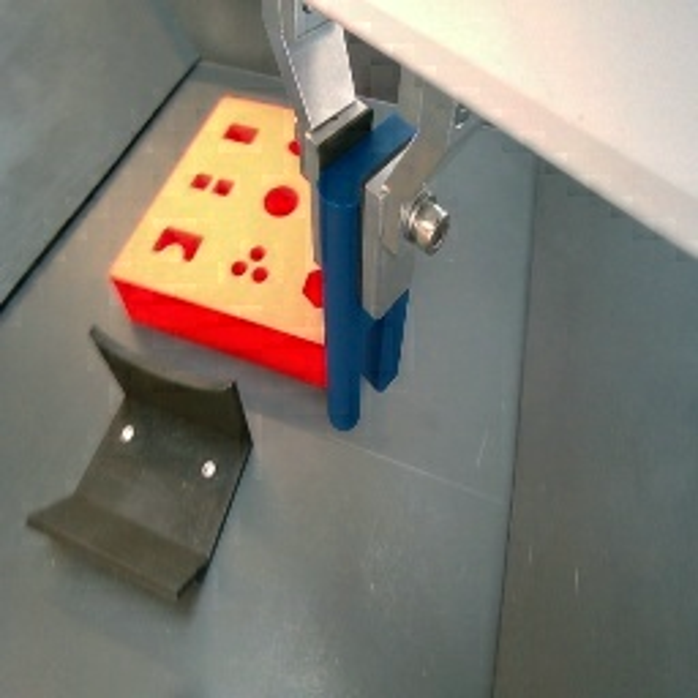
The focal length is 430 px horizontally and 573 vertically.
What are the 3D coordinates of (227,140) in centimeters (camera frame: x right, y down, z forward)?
(-12.4, -17.1, 46.3)

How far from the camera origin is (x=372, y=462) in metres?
0.349

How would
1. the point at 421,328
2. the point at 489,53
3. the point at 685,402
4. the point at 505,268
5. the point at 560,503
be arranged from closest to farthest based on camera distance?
the point at 489,53, the point at 685,402, the point at 560,503, the point at 421,328, the point at 505,268

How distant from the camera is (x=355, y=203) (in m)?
0.121

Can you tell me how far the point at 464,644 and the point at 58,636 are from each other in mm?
281

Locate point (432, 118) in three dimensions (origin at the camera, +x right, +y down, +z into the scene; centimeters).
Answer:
(2.0, -3.9, 9.4)

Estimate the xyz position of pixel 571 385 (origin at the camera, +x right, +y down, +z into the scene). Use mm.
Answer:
(181, 22, 332)

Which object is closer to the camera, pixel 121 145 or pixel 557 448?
pixel 557 448

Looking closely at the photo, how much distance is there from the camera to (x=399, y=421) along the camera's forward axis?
0.366 meters

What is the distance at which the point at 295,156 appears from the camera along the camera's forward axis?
44.8cm

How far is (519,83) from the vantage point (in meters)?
0.067

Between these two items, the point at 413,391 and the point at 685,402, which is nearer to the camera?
the point at 685,402

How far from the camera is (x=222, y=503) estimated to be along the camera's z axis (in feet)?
1.076

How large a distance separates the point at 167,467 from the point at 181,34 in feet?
1.679

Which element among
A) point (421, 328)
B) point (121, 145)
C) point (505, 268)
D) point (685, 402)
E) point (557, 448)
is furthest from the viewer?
point (121, 145)

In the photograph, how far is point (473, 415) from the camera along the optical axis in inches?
14.46

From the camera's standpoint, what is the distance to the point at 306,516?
0.329 meters

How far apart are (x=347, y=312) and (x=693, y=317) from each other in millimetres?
269

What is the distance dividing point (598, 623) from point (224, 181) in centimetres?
41.1

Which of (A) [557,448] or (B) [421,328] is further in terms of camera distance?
(B) [421,328]

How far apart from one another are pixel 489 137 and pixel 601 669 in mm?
462

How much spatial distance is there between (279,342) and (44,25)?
0.429 metres

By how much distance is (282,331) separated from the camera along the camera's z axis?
347mm
